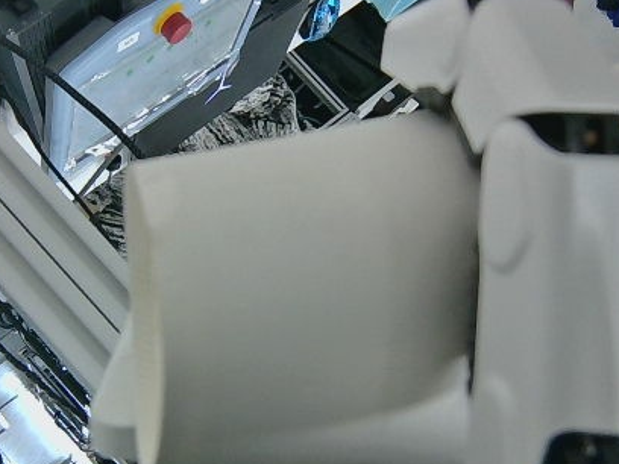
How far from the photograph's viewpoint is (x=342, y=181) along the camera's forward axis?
100mm

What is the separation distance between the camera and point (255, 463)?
0.322 feet

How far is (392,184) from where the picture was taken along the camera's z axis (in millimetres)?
100

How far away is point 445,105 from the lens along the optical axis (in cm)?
10.8

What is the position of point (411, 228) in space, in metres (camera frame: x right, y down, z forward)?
(0.014, 0.000, 0.097)

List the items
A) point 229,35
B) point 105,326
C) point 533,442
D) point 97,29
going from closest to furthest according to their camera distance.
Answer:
point 533,442 → point 105,326 → point 97,29 → point 229,35

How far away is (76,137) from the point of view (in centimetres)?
72.2

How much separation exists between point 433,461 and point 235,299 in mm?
37

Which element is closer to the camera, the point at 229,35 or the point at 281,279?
the point at 281,279

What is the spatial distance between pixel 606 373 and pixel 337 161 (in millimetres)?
46

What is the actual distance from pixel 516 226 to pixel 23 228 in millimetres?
379

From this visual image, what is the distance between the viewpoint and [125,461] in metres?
0.13

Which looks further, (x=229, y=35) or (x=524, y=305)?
(x=229, y=35)

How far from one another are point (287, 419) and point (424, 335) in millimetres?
22

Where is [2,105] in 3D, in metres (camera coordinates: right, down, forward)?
(-0.286, -0.118, 0.650)

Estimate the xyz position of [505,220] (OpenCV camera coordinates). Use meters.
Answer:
(0.023, -0.001, 0.082)

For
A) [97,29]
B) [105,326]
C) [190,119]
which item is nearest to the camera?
[105,326]

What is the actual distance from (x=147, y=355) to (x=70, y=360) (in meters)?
0.32

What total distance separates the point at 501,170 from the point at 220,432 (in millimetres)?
51

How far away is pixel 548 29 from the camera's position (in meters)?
0.10

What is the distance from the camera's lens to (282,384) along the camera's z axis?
94mm

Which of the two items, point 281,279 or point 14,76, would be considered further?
point 14,76

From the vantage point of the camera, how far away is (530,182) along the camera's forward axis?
0.08m
